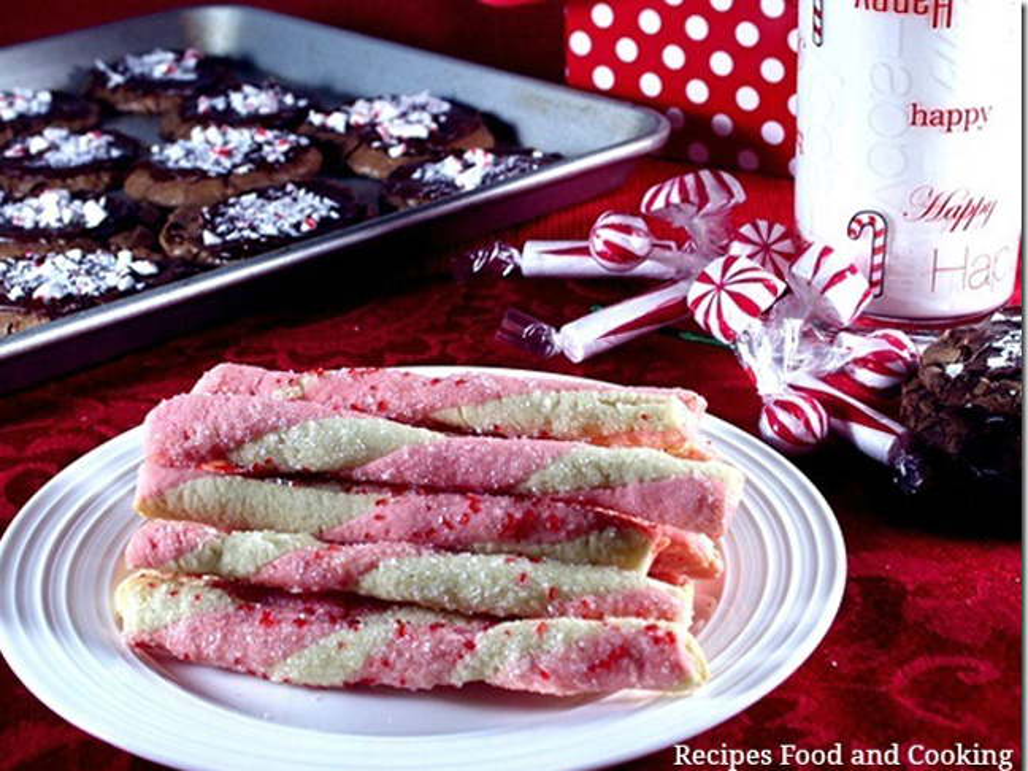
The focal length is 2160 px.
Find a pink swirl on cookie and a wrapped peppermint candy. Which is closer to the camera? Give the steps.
Pink swirl on cookie: pixel (397, 643), depth: about 46.2 cm
Wrapped peppermint candy: pixel (567, 260), depth: about 67.4 cm
Compare the depths: 46.2 < 67.4
Closer to the camera: pink swirl on cookie
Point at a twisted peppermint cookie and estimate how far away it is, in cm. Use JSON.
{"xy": [440, 457], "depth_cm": 48.2}
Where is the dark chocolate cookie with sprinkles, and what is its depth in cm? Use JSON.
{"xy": [968, 418], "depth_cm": 52.3}
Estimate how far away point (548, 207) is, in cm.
72.2
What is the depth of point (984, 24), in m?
0.570
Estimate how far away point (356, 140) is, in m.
0.816
